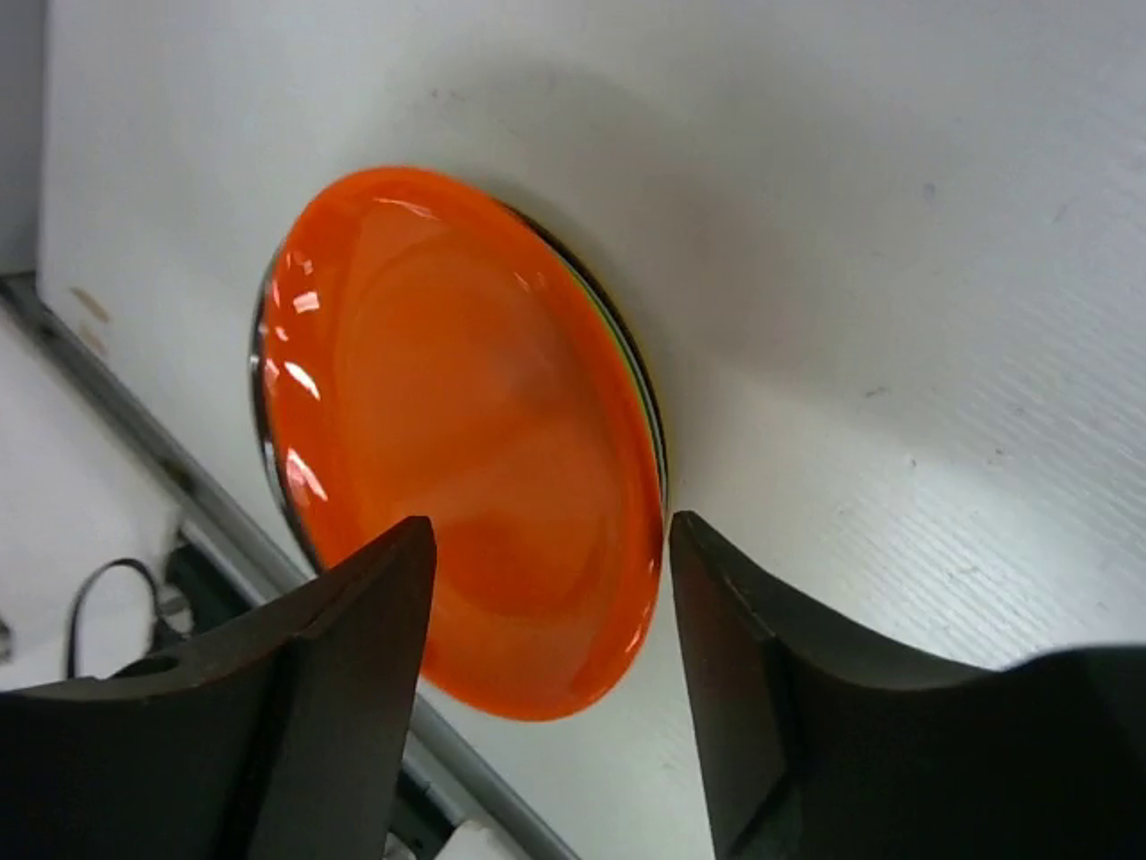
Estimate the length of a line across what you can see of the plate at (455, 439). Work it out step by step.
Actual size ≈ 14.4 cm
Opposite edges: (282, 244), (649, 629)
Apparent size = √((649 - 282)² + (629 - 244)²) = 532 px
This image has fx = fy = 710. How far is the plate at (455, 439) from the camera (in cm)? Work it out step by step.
Depth = focal length × actual size / apparent size = 710 × 14.4 / 532 = 19.2 cm
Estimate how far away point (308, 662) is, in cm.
8.0
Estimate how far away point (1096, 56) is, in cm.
12.8
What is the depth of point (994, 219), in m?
0.143
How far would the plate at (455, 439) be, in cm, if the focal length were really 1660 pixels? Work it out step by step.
Depth = focal length × actual size / apparent size = 1660 × 14.4 / 532 = 44.9 cm
